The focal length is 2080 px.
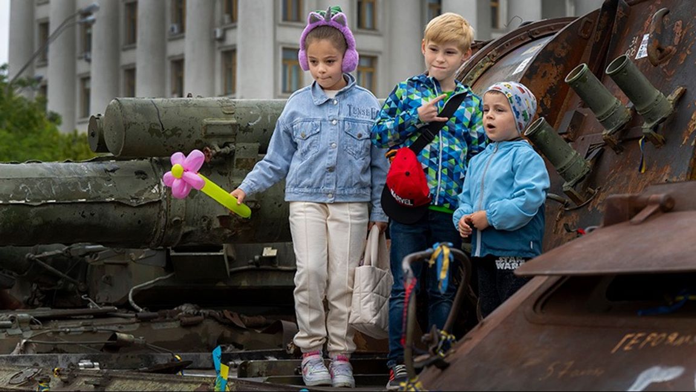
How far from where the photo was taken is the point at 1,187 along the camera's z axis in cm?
1341

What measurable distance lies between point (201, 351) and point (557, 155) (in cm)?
517

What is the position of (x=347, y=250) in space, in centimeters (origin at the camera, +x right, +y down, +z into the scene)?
(0, 26, 983)

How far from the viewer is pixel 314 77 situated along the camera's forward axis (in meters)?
10.1

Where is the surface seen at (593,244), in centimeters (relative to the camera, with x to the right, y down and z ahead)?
(81, 16, 689)

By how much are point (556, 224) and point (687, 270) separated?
14.0ft

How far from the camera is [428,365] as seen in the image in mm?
7170

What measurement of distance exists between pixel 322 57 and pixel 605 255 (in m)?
3.56

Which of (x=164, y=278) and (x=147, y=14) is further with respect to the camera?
(x=147, y=14)

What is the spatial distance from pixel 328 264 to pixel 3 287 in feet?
30.8

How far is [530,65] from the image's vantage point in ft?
37.3

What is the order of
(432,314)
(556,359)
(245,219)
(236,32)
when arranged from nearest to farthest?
(556,359), (432,314), (245,219), (236,32)

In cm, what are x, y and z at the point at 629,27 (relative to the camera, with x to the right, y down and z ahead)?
(149, -89, 1104)

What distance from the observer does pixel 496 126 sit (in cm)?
910

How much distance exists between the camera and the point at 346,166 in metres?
9.91

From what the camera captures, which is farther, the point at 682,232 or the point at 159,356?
the point at 159,356

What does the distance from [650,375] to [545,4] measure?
5908 centimetres

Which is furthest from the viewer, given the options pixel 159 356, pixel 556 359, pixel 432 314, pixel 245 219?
pixel 245 219

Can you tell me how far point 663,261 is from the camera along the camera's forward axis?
20.7 ft

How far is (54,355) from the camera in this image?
11800 millimetres

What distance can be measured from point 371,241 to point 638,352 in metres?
3.65

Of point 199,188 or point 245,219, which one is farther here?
point 245,219

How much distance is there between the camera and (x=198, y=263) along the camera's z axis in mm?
16362
